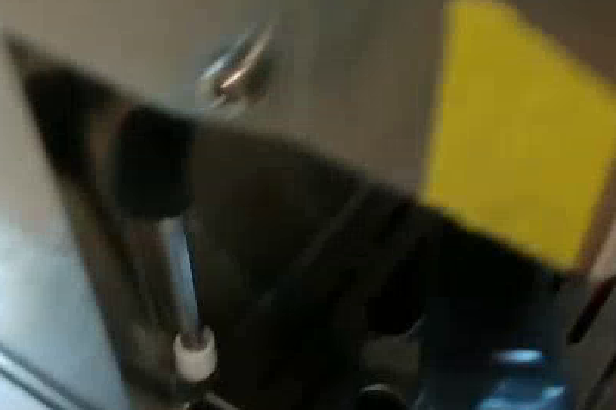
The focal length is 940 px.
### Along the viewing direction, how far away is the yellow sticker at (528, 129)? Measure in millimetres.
The camera is 128 mm from the yellow sticker at (528, 129).

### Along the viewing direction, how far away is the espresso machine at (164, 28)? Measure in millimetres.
The camera is 158 mm from the espresso machine at (164, 28).

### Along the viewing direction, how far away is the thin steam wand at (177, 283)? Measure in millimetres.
The camera is 262 mm from the thin steam wand at (177, 283).

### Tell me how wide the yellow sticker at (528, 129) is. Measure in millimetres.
The yellow sticker at (528, 129): about 26 mm.

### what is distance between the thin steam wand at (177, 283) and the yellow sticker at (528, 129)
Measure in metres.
About 0.144 m apart.

